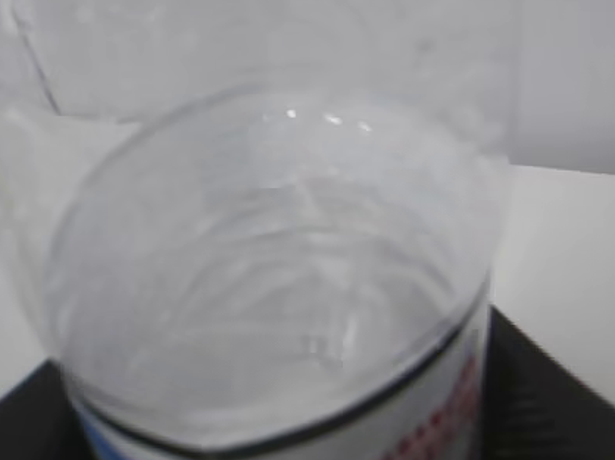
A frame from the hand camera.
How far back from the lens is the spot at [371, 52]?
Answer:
13.1 inches
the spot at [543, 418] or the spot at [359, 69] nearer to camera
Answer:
the spot at [543, 418]
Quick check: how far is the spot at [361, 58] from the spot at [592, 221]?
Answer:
5.0 inches
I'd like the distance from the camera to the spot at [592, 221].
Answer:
12.5 inches
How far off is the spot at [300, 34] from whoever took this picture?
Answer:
13.1 inches
